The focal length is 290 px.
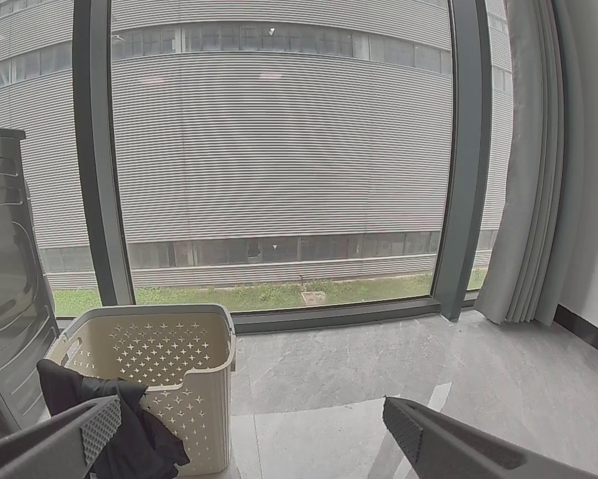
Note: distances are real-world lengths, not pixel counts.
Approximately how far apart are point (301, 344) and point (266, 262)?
1.164 ft

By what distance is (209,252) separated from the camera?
1.09 metres

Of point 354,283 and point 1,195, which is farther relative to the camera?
point 354,283

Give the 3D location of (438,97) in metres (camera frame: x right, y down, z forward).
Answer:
(0.637, -0.625, 1.179)

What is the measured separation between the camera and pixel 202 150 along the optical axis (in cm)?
98.7

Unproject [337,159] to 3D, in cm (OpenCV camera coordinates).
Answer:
(15.7, -31.6, 113.2)

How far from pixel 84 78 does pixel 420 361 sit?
59.97 inches

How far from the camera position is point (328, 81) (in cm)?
104.0

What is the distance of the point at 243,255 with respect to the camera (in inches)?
44.59

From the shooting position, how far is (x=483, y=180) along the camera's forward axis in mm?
1155

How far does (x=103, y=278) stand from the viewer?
0.86 m

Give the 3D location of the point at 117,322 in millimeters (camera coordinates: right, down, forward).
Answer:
(-449, 208, 607)

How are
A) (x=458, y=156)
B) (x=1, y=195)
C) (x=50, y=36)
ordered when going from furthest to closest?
(x=458, y=156) → (x=50, y=36) → (x=1, y=195)

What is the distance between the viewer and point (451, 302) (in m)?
1.31

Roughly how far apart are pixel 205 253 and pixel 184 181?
0.954 ft

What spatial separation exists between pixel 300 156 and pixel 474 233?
83.2cm

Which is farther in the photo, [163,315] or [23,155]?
[23,155]

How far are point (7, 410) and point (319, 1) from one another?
1661mm

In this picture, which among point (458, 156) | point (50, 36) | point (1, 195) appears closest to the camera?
point (1, 195)

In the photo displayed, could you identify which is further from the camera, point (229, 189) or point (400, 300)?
point (400, 300)

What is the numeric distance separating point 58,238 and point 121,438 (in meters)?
0.90

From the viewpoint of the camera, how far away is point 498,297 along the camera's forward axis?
1.23 meters

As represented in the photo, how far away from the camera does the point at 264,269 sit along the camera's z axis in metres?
1.17
